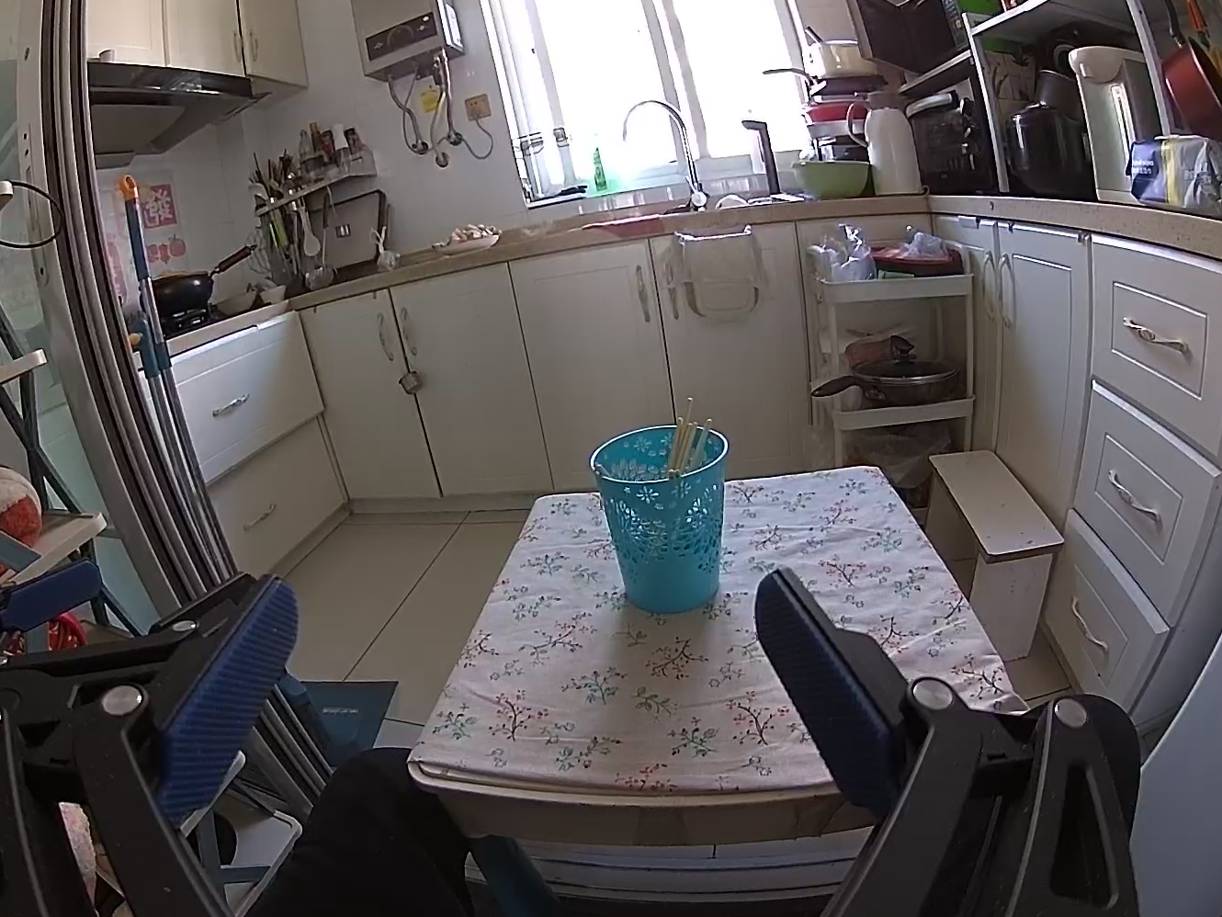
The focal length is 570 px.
Input: Camera distance of the floral cloth at (575, 688)?
Output: I'd say 46 cm.
Input: The basket at (662, 522): how long?
Output: That's around 19 cm.
Input: Can you tell how far the black pan at (187, 289) is from the camera?
Output: About 149 cm from the camera.
